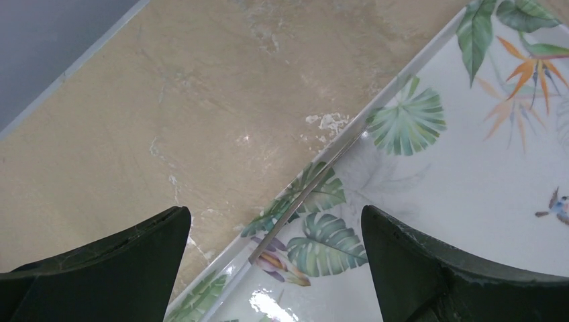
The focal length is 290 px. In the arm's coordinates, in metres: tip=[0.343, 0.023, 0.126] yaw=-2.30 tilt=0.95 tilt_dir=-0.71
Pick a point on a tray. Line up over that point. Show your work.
Tray: at (455, 161)
Where the gripper would land: (281, 204)
Gap right in the image ≈ 0.151 m
Gap up in the image ≈ 0.038 m
Image right, in the arm's axes = (cos(yaw), sin(yaw)) = (cos(-2.30), sin(-2.30)) = (-0.666, -0.746)
Image up, in the arm's axes = (-sin(yaw), cos(yaw)) = (0.746, -0.666)
Move = gap right * image right + gap up * image up = 0.151 * (-0.666, -0.746) + 0.038 * (0.746, -0.666) = (-0.072, -0.138) m
Target = tip + move = (0.343, 0.023) + (-0.072, -0.138) = (0.271, -0.115) m
Length of the move = sqrt((-0.072)^2 + (-0.138)^2) = 0.156 m
Lined up already (within 0.02 m)? 0.156 >= 0.02, so no
